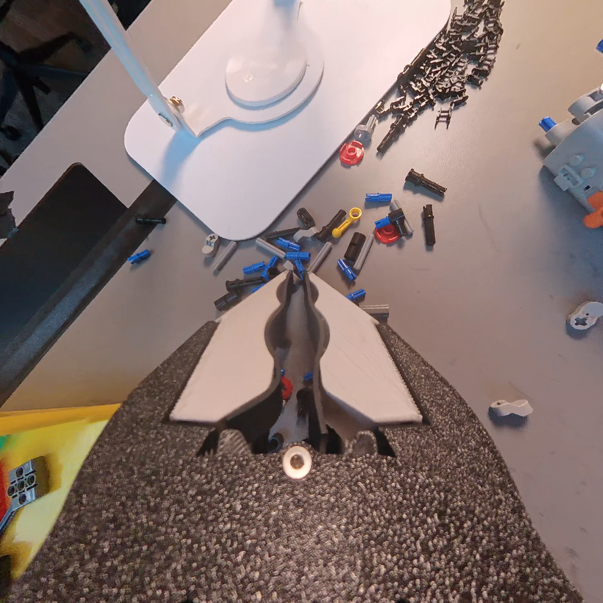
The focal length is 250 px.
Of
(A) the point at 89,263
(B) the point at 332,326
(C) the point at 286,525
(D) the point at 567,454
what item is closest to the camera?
(C) the point at 286,525

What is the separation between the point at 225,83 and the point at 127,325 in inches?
7.67

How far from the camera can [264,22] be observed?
19.5 centimetres

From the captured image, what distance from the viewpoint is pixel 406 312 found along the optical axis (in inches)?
5.70

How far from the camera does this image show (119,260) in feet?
0.642

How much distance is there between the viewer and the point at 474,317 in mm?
137

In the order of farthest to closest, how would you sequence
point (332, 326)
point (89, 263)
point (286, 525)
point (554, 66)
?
point (89, 263)
point (554, 66)
point (332, 326)
point (286, 525)

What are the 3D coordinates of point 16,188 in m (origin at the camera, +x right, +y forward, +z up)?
(-0.266, 0.236, 0.105)

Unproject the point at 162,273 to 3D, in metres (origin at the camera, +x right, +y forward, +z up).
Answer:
(-0.102, 0.185, 0.021)

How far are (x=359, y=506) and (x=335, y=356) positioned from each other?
4.1 cm

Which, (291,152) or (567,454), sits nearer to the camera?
(567,454)

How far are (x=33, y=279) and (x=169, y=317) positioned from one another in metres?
0.138

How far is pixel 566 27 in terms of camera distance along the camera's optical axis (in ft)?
0.498

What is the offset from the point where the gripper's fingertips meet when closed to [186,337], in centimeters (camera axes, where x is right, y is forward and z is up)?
(-7.8, 1.9, -3.9)

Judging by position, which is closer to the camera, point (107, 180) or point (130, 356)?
point (130, 356)

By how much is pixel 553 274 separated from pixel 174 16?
36.1 centimetres

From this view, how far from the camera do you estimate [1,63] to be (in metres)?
1.514

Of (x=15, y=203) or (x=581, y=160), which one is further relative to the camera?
(x=15, y=203)

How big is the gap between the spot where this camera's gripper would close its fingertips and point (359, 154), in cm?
9.1

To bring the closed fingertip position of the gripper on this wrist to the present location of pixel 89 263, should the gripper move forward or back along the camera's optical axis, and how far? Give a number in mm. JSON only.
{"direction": "forward", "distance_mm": 48}

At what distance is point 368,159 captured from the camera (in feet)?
0.544

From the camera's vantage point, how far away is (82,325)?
0.627 feet

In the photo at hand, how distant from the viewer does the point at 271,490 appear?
0.048 meters

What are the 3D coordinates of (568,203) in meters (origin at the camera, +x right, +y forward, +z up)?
(0.144, 0.136, 0.052)

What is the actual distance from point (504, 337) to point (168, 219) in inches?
9.08

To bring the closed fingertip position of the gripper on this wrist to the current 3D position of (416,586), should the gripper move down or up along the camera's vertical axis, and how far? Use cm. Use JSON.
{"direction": "down", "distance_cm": 5.7}

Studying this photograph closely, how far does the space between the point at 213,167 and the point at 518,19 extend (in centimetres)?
21.9
